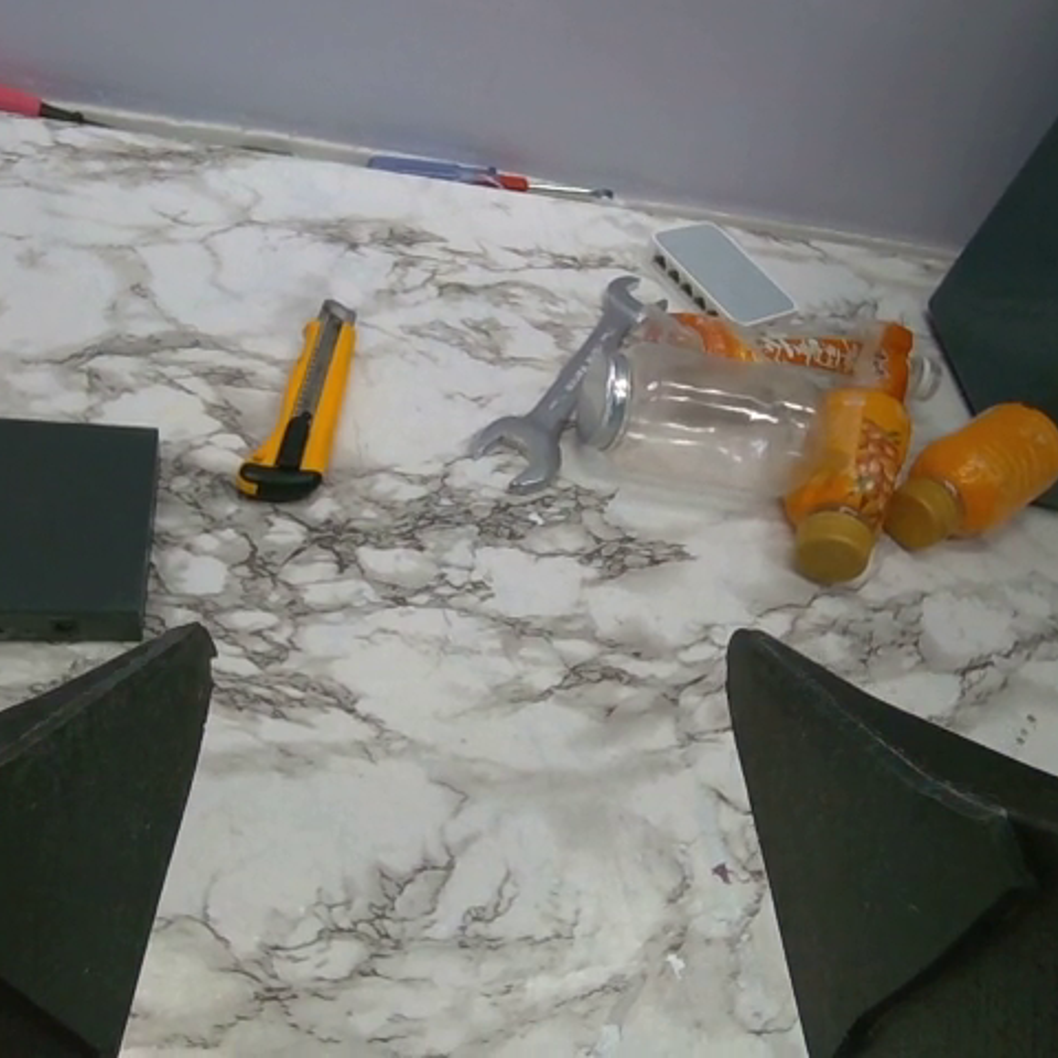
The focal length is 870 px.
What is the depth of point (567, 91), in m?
0.623
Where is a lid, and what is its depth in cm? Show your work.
Pixel: (836, 541)
Edge pixels: (796, 547), (871, 547)
Span in pixels = 871 - 796 = 75 px
Actual span ≈ 3.8 cm
Depth = focal length · actual span / span in pixels = 870 · 3.8 / 75 = 44.1 cm
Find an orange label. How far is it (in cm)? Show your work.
Pixel: (865, 428)
Edge pixels: (811, 447), (895, 480)
Span in pixels = √((895 - 811)² + (480 - 447)²) = 90 px
Actual span ≈ 4.8 cm
Depth = focal length · actual span / span in pixels = 870 · 4.8 / 90 = 46.4 cm
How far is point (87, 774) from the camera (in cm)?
10.5
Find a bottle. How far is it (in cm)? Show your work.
Pixel: (1001, 461)
Edge pixels: (889, 530), (1057, 428)
Span in pixels = √((1057 - 889)² + (530 - 428)²) = 197 px
Actual span ≈ 12.3 cm
Depth = focal length · actual span / span in pixels = 870 · 12.3 / 197 = 54.3 cm
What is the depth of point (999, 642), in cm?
50.4
